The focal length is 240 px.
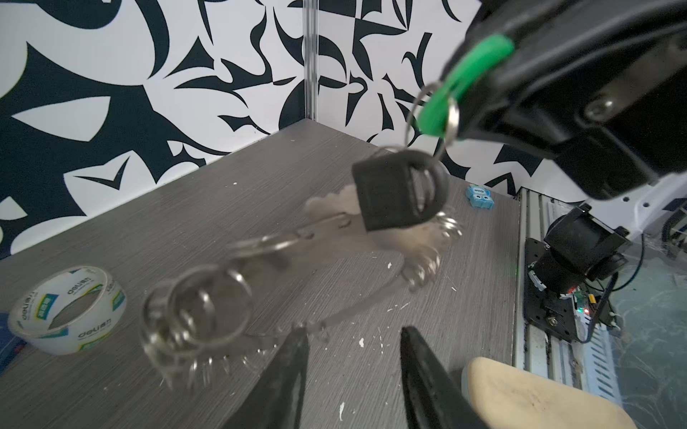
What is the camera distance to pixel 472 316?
38.0 cm

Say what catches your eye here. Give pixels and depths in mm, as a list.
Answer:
- green key (464, 74): 47 mm
- tape roll (88, 331): 286 mm

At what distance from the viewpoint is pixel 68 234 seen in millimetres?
409

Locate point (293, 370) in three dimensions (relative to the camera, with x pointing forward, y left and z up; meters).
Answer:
(0.075, 0.018, -0.048)

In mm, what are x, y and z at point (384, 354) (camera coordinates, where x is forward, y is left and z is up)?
(326, -44, -190)

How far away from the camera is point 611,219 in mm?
324

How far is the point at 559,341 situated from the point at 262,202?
568mm

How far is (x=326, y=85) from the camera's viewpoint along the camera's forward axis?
83.0cm

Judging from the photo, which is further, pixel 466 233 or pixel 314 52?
pixel 314 52

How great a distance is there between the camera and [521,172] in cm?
65.8

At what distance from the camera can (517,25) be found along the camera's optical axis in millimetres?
46

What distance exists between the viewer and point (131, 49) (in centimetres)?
43.0

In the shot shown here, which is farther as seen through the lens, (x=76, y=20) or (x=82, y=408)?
(x=76, y=20)

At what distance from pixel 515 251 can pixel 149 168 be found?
0.790 meters

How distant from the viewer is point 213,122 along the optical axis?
606 millimetres

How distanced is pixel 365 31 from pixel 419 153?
0.767 m

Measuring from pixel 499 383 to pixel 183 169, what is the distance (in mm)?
706

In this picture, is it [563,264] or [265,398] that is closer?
[265,398]
